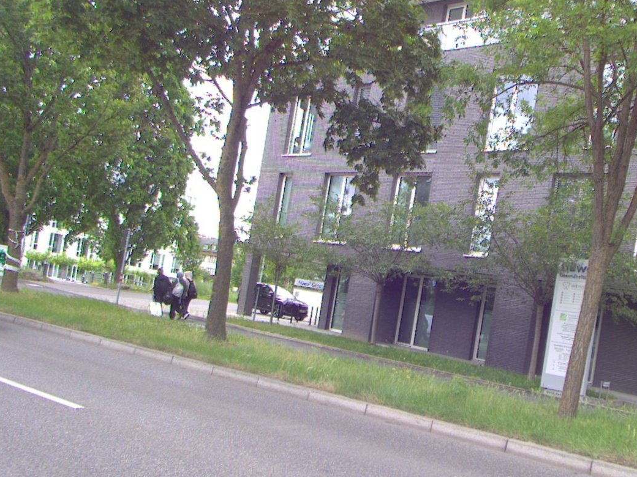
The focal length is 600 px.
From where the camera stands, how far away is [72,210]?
3370 centimetres

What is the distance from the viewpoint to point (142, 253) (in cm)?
3691

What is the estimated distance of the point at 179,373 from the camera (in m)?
9.61

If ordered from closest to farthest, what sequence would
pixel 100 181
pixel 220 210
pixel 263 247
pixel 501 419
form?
pixel 501 419 < pixel 220 210 < pixel 263 247 < pixel 100 181

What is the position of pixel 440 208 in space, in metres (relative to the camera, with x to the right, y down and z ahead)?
(3.69, -0.87, 18.15)

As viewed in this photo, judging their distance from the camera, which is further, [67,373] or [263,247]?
[263,247]

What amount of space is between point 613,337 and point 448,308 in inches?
236

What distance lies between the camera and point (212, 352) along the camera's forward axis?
10.9m

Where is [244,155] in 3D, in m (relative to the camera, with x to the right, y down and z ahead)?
(-1.57, -1.75, 14.04)

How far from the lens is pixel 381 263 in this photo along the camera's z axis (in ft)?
64.1

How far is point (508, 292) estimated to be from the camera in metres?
15.8

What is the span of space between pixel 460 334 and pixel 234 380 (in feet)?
43.2

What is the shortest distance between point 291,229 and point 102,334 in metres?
9.52

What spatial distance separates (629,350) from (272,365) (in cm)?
1223

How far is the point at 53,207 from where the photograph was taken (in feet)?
114

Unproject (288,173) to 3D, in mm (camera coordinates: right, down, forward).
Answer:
(-1164, -2610, 26578)

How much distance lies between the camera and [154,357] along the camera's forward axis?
10747 mm

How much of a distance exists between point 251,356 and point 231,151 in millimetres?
4122

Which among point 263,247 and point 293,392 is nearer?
point 293,392

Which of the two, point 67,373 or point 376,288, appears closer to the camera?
point 67,373

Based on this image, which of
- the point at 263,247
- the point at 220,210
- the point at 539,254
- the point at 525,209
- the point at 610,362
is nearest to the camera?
the point at 220,210

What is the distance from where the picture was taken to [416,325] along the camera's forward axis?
22.6 meters

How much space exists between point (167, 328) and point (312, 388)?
6933 millimetres
